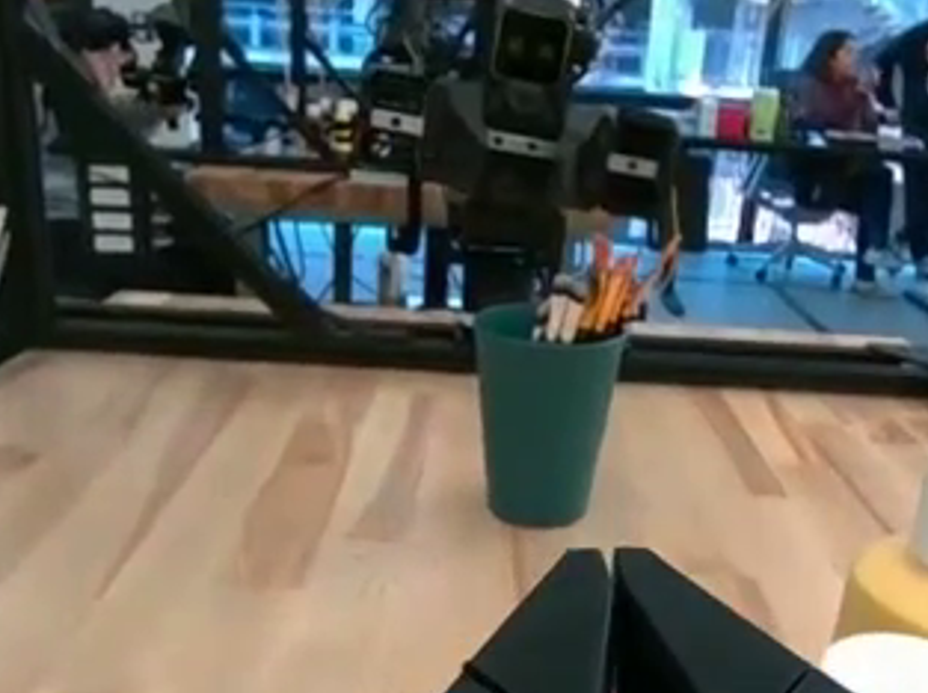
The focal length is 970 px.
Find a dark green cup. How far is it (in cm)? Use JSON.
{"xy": [547, 383], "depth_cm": 47.9}
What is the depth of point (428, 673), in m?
0.39
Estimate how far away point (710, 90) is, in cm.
445.3
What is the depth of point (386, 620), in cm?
42.2
